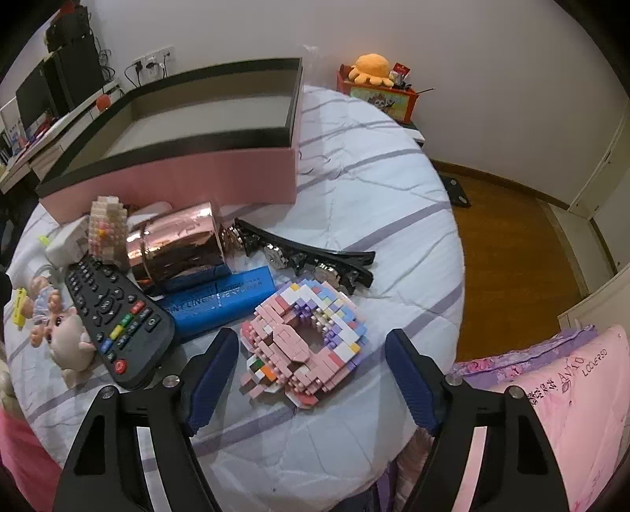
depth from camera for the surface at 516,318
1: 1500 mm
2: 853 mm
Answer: 2
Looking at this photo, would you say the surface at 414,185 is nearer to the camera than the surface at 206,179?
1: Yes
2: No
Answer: 2
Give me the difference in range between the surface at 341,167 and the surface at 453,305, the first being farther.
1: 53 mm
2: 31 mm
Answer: 1
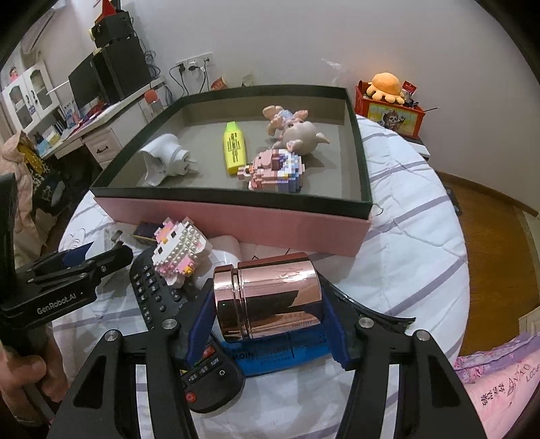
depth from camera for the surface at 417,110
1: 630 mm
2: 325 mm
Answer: 1
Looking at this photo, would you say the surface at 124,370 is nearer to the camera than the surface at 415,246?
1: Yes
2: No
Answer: 1
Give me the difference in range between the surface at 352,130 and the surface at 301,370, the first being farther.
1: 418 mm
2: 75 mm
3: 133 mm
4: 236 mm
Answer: 2
